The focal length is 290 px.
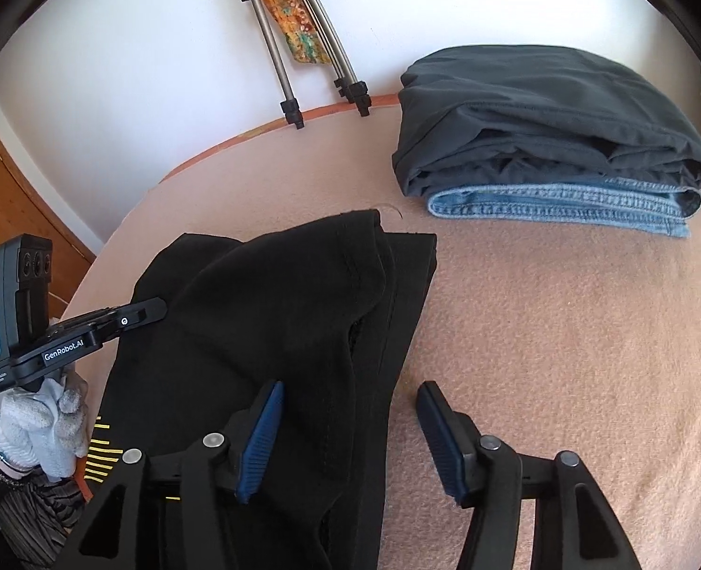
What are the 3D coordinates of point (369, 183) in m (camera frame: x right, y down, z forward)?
(0.016, -0.085, 0.234)

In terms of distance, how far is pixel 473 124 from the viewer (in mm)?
122

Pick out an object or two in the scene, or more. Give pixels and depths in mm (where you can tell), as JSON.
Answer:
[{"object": "wooden door", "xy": [9, 208]}, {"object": "pants", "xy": [267, 322], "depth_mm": 142}]

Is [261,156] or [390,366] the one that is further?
[261,156]

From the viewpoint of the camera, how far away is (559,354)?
108 mm

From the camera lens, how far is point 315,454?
105 mm

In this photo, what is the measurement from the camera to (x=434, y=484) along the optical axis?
92 mm

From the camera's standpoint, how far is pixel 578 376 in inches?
3.86

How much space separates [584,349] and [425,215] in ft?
0.42

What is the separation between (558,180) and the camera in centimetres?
13.1

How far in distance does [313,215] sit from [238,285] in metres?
0.10

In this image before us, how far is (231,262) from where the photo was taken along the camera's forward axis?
0.16 m

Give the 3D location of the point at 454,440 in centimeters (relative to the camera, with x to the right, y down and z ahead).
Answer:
(3.1, 4.5, 7.2)

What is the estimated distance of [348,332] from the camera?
0.400 feet

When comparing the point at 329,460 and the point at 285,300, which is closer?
the point at 329,460

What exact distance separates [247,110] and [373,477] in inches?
24.85

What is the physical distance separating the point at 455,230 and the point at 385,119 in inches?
9.08

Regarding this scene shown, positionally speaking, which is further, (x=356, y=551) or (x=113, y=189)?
(x=113, y=189)
